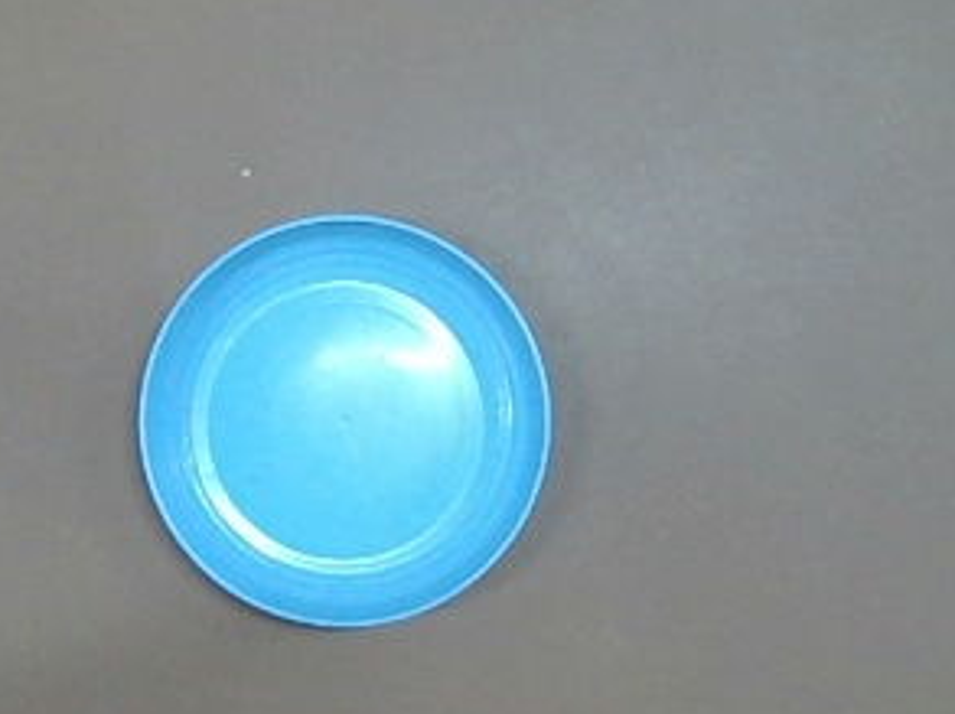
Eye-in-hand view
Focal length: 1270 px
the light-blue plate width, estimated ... 19.6cm
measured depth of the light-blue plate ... 62.1cm
